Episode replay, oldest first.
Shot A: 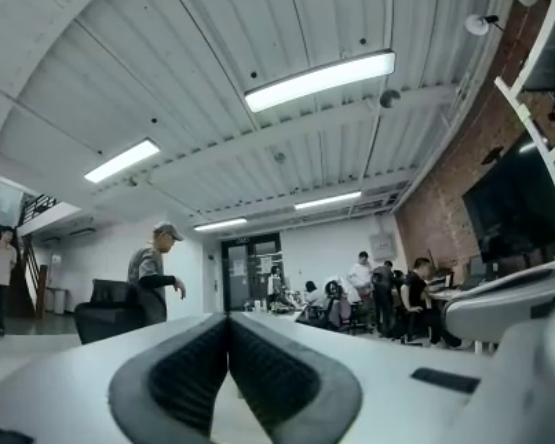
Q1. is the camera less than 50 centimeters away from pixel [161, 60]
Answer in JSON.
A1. {"estimate": false}

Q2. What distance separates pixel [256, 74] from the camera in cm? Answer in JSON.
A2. {"estimate_cm": 158}

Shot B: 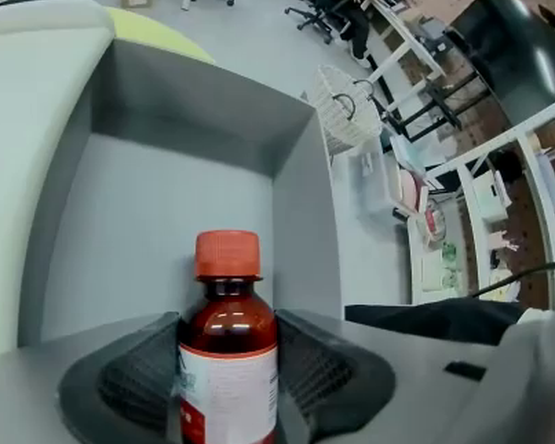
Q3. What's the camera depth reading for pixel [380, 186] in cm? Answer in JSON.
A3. {"estimate_cm": 122}

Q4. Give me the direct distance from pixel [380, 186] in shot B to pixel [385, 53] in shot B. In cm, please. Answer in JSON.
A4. {"estimate_cm": 247}

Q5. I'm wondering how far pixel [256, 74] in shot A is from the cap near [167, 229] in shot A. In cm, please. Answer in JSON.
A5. {"estimate_cm": 153}

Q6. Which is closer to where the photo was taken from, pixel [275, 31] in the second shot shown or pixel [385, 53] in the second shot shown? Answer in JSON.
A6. {"estimate": "pixel [275, 31] in the second shot shown"}

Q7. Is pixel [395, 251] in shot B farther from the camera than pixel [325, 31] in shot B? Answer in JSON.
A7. {"estimate": false}

